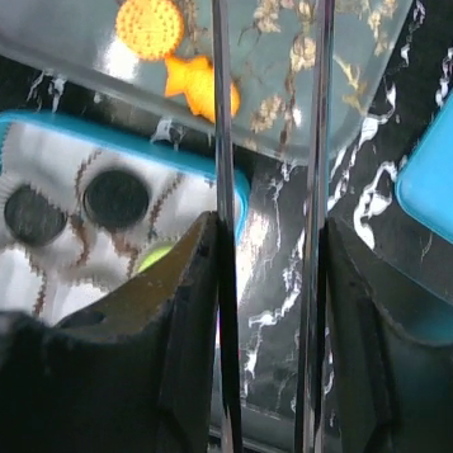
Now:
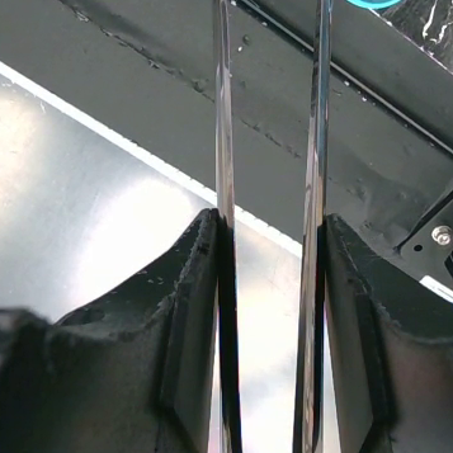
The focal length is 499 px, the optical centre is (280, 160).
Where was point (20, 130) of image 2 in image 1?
out of view
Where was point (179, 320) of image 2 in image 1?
on the gripper
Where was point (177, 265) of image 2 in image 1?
on the gripper
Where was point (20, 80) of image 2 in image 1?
out of view
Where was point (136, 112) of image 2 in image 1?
out of view
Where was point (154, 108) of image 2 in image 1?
out of view
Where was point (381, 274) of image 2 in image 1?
on the gripper
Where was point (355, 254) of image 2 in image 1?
on the gripper
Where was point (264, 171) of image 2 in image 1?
out of view
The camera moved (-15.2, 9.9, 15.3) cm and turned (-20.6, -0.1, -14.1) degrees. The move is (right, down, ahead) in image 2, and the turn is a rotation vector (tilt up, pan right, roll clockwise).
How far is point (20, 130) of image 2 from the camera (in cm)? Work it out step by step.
Match in image 1: out of view, so can't triangulate
Depth ≈ 34.0 cm
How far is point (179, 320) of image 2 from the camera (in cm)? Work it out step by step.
Match in image 1: it moves with the camera, so can't triangulate
Depth ≈ 8.3 cm
